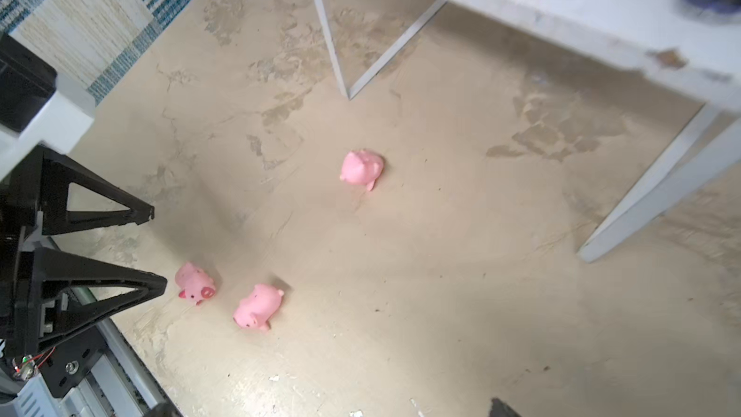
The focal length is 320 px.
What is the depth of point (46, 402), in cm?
34.9
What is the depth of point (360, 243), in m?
0.315
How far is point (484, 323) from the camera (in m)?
0.262
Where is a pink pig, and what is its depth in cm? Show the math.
Position in the image: (256, 309)
Edges: (241, 300), (273, 314)
Size in pixels = √((273 − 241)² + (314 − 300)²) = 35 px
Real size ≈ 3.2 cm
Distance from the camera = focal length × real size / size in pixels = 320 × 3.2 / 35 = 29.3 cm
